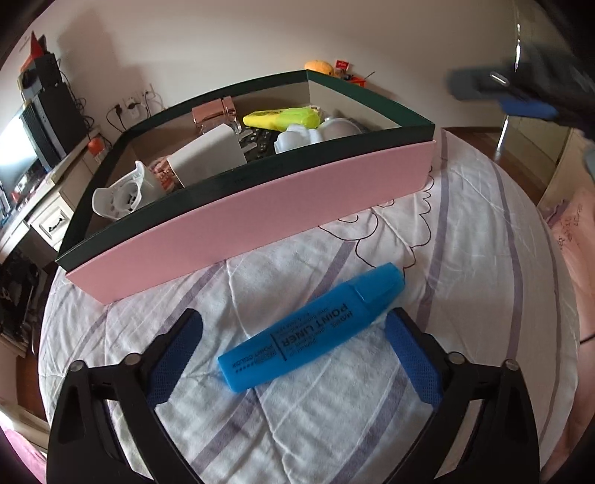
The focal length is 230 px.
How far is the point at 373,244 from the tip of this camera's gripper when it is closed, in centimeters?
6.2

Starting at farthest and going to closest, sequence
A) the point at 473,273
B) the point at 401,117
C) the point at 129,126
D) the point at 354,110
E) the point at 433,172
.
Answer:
the point at 129,126 > the point at 354,110 > the point at 433,172 > the point at 401,117 > the point at 473,273

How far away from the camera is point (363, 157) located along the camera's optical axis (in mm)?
118

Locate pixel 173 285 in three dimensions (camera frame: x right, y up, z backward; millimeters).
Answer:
(-78, -26, -135)

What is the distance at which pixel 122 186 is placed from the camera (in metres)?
0.140

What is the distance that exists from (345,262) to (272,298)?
0.047 m

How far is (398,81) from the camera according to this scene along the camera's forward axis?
1.123 m

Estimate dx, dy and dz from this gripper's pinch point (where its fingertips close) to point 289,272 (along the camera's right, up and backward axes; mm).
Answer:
(-1, 19, -1)

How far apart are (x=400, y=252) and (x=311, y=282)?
0.188ft

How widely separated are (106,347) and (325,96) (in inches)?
13.32

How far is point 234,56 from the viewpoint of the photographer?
2.657ft

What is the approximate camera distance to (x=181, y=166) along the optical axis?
130 mm

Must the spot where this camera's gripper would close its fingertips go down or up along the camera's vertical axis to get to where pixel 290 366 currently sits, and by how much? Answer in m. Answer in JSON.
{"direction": "down", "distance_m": 0.018}

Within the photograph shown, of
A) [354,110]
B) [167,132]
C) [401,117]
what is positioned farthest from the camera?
[167,132]

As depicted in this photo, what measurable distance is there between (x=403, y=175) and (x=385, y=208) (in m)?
0.027

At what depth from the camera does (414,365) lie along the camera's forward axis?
7.3 cm

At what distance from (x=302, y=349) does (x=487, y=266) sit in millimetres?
128

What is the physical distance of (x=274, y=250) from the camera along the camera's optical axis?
0.143m

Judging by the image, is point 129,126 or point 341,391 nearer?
point 341,391

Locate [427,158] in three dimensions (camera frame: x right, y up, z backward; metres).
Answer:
(0.096, 0.062, -0.134)

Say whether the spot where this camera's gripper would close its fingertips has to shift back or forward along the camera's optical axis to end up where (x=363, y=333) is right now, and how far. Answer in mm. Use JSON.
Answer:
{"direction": "back", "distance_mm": 26}

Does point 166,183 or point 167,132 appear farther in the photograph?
point 167,132

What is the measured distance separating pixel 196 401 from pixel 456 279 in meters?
0.159

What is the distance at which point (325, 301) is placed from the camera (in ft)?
0.346

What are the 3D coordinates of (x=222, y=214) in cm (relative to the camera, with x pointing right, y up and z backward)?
(-3.6, 1.6, -11.6)

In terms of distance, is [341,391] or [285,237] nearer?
[341,391]

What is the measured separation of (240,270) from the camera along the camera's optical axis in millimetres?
136
